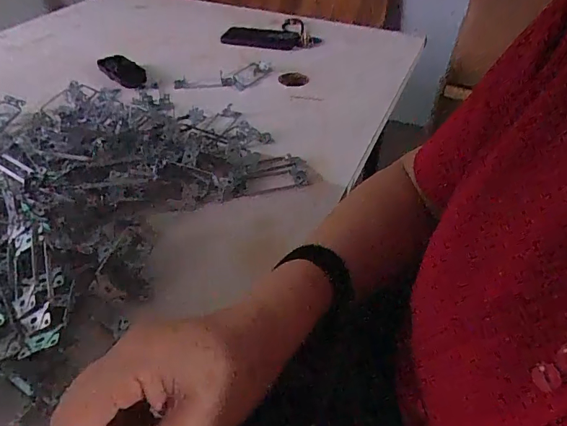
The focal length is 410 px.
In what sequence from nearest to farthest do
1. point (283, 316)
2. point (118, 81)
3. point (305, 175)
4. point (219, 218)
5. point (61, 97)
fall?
point (283, 316) → point (219, 218) → point (305, 175) → point (61, 97) → point (118, 81)

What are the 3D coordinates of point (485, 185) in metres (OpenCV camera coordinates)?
(0.181, -0.025, 0.372)

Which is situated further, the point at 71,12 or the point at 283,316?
the point at 71,12

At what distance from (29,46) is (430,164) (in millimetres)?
807

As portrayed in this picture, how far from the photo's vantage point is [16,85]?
77.9cm

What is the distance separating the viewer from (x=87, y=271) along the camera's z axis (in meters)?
0.399

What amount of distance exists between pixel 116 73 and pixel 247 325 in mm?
652

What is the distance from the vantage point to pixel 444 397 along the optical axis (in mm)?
350

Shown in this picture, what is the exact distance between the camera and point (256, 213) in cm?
51.7

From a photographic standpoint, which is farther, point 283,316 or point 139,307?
point 139,307

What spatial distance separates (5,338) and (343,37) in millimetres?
796

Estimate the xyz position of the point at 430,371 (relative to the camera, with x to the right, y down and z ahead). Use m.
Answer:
(0.129, 0.139, 0.362)

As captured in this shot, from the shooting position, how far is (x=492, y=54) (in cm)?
89.1

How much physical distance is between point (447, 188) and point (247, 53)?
0.591 meters

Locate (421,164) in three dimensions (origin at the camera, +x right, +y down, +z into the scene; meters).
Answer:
(0.125, -0.044, 0.375)

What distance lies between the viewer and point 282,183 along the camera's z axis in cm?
54.8

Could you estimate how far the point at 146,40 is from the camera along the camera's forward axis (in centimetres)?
105.0

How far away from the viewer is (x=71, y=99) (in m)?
0.668

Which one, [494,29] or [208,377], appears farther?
[494,29]

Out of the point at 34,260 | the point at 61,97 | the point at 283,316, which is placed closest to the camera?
the point at 283,316

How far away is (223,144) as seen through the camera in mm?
584

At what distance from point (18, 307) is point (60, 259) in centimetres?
5.6

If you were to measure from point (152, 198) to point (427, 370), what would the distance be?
357mm
